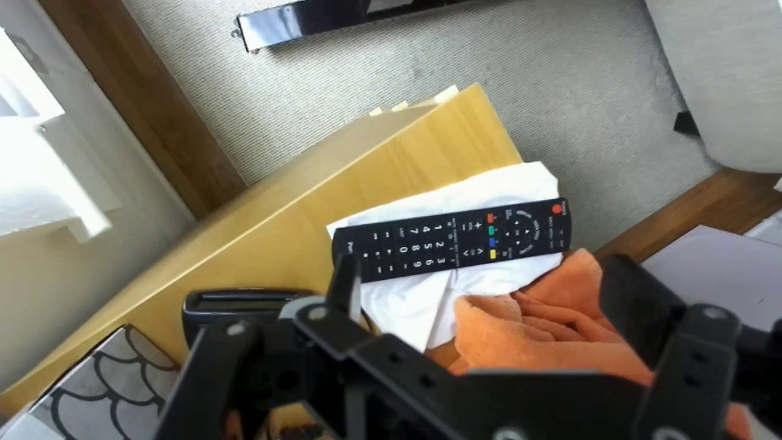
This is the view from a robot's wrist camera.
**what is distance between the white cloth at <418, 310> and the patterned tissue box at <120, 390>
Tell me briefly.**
Roughly 22.8 centimeters.

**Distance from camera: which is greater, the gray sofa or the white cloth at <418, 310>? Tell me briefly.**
That's the gray sofa.

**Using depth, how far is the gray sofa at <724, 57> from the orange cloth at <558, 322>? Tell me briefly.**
Close to 93.8 centimeters.

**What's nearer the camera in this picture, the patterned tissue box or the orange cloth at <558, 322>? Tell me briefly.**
That would be the patterned tissue box.

